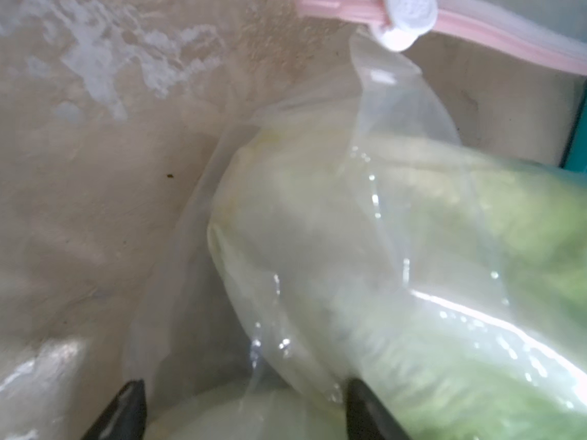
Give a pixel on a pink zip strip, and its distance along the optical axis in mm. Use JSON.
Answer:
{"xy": [517, 34], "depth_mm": 110}

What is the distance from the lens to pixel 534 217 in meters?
0.09

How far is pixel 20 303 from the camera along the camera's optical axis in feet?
0.29

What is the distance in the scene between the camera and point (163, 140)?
10.2 centimetres

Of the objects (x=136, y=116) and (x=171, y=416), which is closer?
(x=136, y=116)

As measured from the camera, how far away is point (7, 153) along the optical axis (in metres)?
0.08

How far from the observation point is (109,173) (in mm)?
95

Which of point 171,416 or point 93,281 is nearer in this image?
point 93,281

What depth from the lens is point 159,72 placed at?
96 mm

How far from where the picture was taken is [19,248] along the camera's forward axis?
8.6 cm

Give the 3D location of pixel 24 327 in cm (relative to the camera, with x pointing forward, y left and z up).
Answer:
(9.1, 7.7, -2.9)

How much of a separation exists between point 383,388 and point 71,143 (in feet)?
0.34

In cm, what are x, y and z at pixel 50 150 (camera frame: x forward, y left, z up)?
(8.5, 6.6, 1.8)

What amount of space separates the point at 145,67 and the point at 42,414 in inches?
4.09

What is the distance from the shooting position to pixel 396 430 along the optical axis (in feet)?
0.25

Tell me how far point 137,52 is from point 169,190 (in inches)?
1.55

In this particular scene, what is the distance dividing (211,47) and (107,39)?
3.1 centimetres
